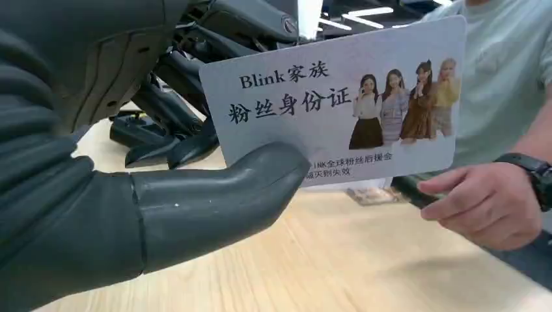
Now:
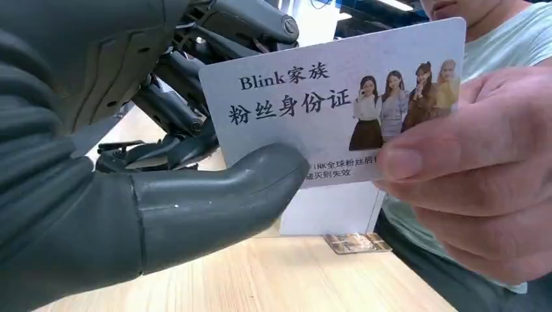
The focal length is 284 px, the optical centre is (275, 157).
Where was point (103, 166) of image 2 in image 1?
[116, 131]
